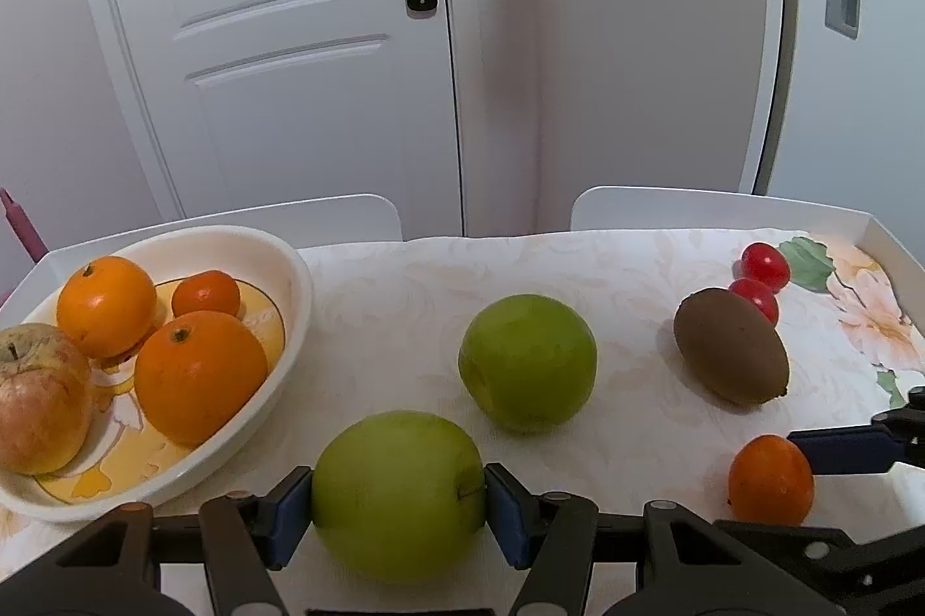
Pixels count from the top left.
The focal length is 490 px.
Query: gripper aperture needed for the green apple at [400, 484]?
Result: Around 5 centimeters.
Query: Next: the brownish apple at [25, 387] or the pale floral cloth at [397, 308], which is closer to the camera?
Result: The brownish apple.
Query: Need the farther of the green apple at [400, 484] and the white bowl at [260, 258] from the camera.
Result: The white bowl.
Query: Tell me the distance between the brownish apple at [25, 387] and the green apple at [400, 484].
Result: Around 16 centimeters.
